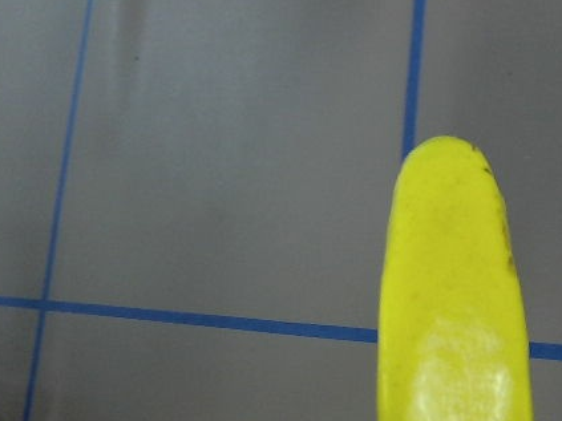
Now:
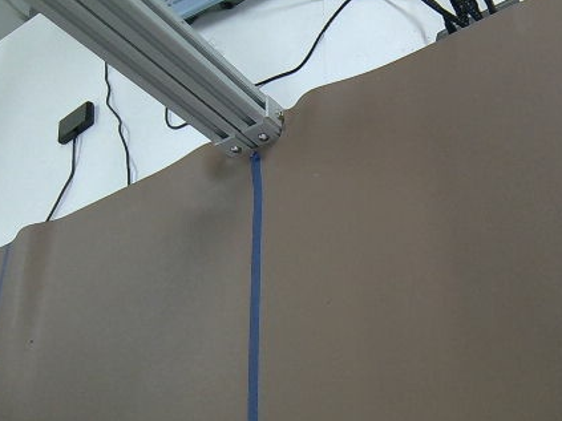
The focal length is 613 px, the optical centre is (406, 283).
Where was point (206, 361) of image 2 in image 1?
[353, 115]
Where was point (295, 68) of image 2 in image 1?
out of view
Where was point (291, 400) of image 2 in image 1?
hidden
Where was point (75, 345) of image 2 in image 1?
[190, 71]
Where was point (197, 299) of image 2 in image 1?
[345, 40]
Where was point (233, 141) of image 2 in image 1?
out of view
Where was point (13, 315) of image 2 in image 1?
[113, 24]
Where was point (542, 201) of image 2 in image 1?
out of view
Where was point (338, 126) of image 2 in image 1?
out of view
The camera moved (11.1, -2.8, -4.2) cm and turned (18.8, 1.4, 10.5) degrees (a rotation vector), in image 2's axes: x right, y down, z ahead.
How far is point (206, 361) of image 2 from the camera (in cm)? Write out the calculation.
In image 1: (353, 115)
Lens distortion: small
Corrected for the turn = (353, 115) rotated by (-18.8, -1.4, -10.5) degrees = (329, 332)
Disparity in x = 329 − 206 = 123 px
Pixels from centre = 329 − 406 = -77 px
Depth = (focal length × move right − pixels from centre × move ahead) ÷ disparity = (613 × 11.1 − (-77) × (-4.2)) ÷ 123 = (6804.3 − 323.4) ÷ 123 = 6480.9 ÷ 123 = 52.7 cm
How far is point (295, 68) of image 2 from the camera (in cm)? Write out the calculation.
In image 1: out of view, so can't triangulate
Estimated depth ≈ 78.3 cm
